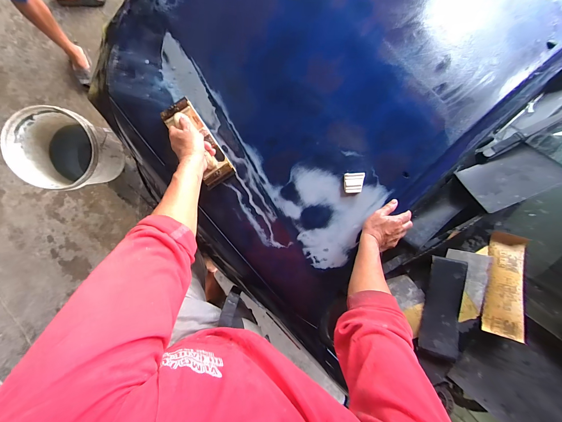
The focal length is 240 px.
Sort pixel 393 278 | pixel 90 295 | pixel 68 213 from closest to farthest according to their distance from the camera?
pixel 90 295 < pixel 393 278 < pixel 68 213

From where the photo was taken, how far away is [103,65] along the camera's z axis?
2.196 ft

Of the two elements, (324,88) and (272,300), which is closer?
(324,88)

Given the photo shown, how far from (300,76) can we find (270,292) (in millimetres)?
601

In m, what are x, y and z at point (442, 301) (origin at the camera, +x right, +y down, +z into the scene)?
(0.419, 0.236, 0.616)

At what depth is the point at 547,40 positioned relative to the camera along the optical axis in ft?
2.42

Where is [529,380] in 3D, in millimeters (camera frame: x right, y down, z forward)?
(540, 368, 517)

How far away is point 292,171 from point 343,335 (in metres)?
0.39

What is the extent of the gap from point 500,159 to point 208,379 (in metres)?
0.98

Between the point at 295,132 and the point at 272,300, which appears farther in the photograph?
the point at 272,300

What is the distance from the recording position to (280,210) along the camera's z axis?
2.052 ft

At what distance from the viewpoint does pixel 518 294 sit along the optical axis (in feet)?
1.89

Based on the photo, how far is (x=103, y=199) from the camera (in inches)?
70.09

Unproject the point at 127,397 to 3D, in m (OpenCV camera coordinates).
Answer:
(-0.117, 0.142, 0.181)

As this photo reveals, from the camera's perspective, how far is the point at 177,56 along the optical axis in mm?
619

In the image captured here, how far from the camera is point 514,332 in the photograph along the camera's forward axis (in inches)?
21.56

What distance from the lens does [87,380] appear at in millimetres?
174

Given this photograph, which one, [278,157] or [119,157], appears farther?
[119,157]

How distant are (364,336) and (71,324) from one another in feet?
1.24

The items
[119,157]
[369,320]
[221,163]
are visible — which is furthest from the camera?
[119,157]

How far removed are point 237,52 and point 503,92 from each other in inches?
31.03

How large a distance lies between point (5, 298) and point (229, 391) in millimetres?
2517

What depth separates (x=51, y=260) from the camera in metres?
1.77
